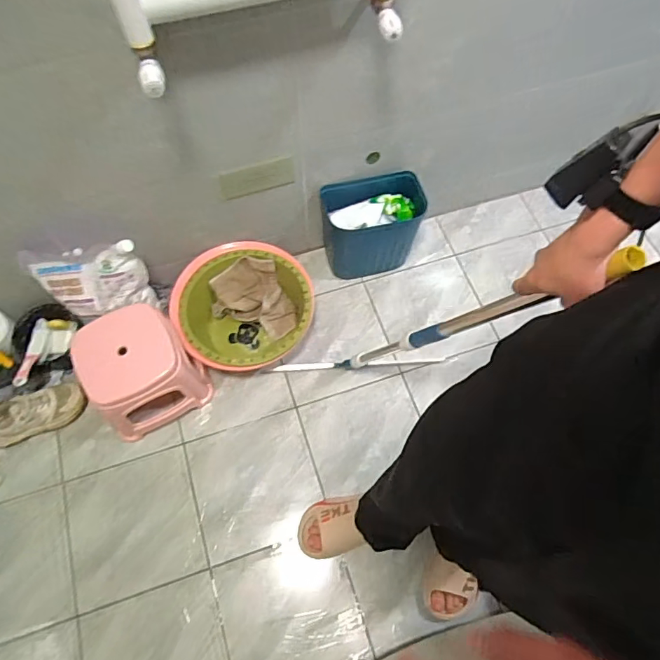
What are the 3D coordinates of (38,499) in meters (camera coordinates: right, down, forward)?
(-0.689, 0.401, 1.118)

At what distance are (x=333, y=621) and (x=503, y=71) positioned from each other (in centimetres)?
130.2

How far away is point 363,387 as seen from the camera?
1.260 meters

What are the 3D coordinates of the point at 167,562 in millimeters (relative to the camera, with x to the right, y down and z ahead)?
(-369, 530, 1076)

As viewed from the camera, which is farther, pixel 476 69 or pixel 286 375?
pixel 286 375

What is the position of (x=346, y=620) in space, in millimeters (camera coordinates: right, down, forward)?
(37, 647, 1055)

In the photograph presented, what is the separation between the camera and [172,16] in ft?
2.230

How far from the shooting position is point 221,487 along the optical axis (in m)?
1.150

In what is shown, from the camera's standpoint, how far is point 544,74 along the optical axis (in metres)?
1.133

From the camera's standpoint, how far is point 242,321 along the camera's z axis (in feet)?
4.247

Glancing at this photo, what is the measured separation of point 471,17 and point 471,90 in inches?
7.53

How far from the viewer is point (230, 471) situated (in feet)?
3.829

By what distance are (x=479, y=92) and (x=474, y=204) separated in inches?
16.45

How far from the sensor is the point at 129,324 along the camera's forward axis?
1084 millimetres

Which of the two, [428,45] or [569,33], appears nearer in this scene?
[428,45]

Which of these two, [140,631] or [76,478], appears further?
[76,478]

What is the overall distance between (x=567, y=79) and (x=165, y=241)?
3.536ft

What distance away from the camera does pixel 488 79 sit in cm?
109.0

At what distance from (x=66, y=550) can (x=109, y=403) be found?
1.241 ft

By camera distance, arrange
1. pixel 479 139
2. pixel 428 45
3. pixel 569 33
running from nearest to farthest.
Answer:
pixel 428 45 → pixel 569 33 → pixel 479 139

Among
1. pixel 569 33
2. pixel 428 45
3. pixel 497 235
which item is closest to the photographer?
pixel 428 45

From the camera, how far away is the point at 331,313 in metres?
1.346

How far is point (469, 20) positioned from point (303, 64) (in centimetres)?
34.0
